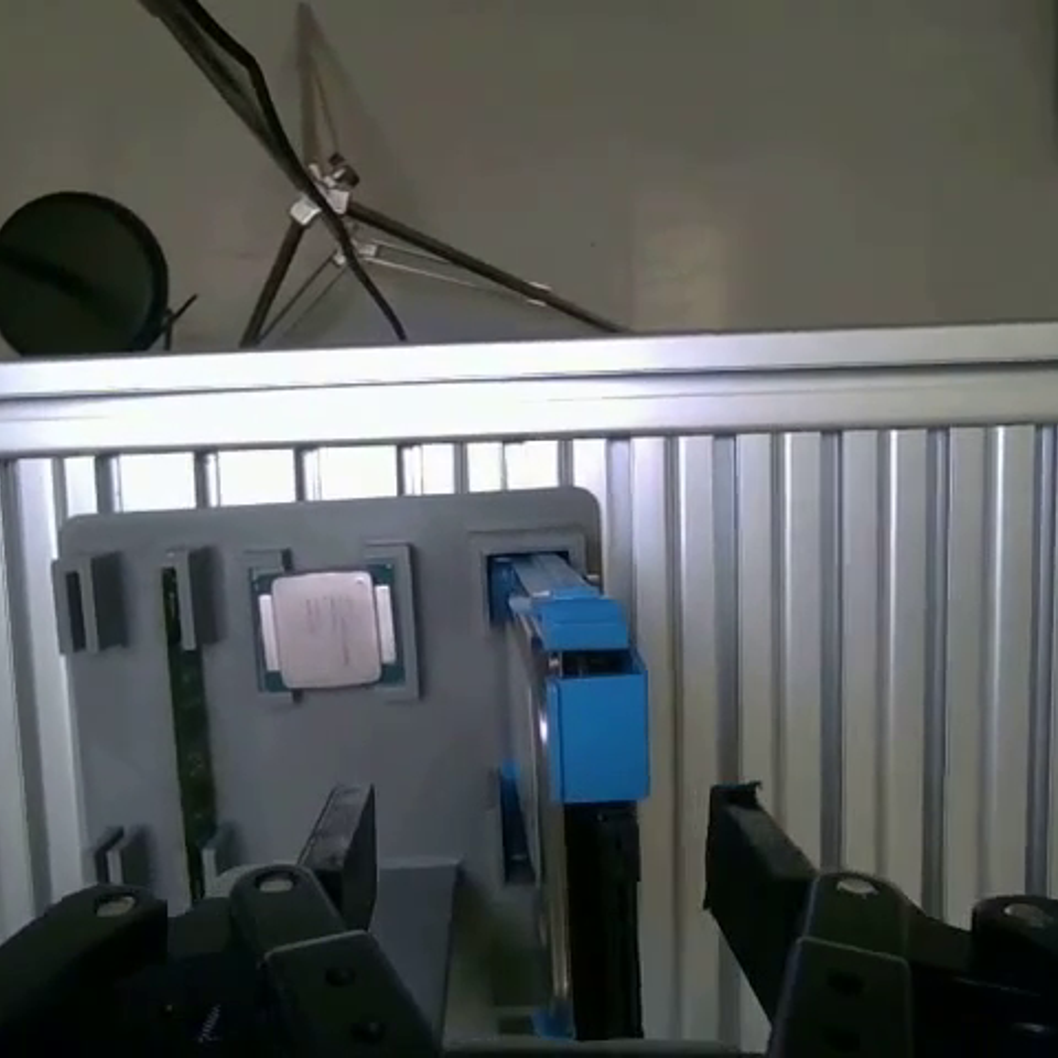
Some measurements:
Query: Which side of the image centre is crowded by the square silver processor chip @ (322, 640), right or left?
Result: left
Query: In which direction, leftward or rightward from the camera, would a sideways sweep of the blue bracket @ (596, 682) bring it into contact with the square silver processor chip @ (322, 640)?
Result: leftward
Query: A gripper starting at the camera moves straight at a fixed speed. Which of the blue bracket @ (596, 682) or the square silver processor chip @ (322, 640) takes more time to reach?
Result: the square silver processor chip
